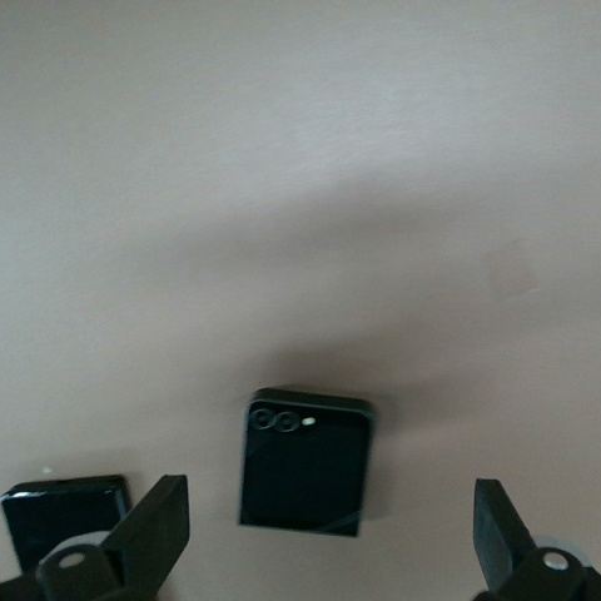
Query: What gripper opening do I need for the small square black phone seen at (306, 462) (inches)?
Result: 2.8
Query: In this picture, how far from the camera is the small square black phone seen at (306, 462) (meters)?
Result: 0.271
